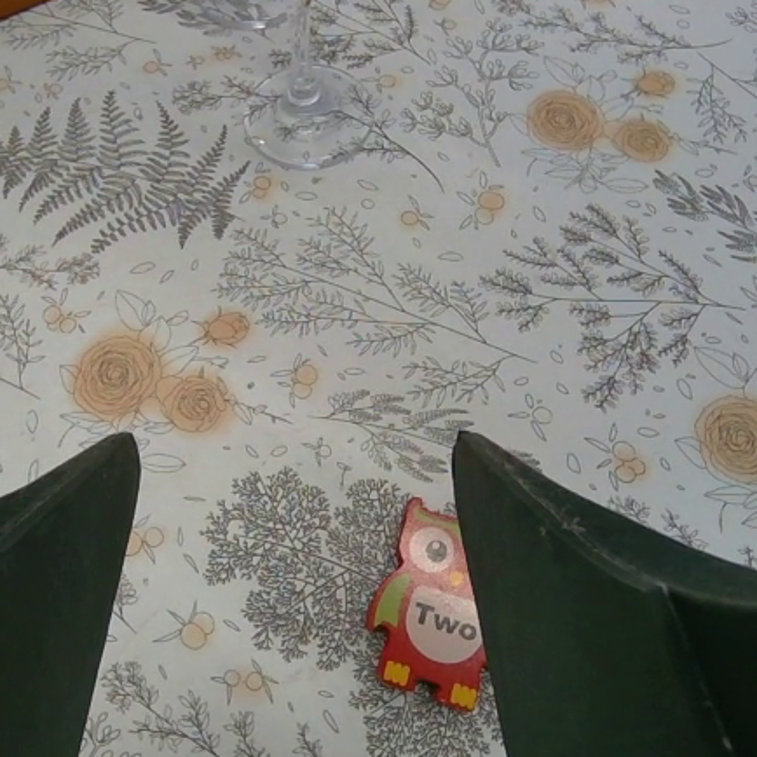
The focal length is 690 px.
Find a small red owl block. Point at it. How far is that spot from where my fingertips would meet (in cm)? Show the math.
Where the fingertips would meet: pixel (294, 450), depth ≈ 14.9 cm
Small red owl block: pixel (422, 606), depth ≈ 25.8 cm
Forward = object depth − fingertip depth = 25.8 − 14.9 = 10.9 cm
Right of the fingertips ≈ 4.8 cm
Down from the fingertips ≈ 7.3 cm
Straight-line distance = √(forward² + right² + down²) = √(10.9² + 4.8² + 7.3²) = 14.0 cm
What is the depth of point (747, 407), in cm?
29.7
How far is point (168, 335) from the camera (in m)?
0.327
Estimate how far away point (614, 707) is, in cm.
7.3
